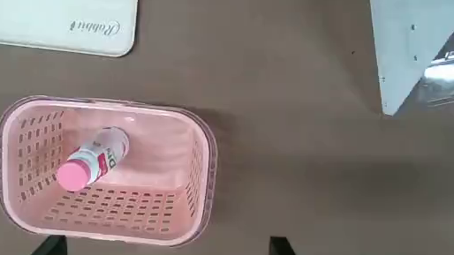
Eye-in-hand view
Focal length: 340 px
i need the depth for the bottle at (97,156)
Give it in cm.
47.5cm.
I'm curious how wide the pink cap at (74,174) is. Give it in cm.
Best guess: 4.2cm.
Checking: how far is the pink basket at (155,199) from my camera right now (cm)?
60.8cm from the camera.
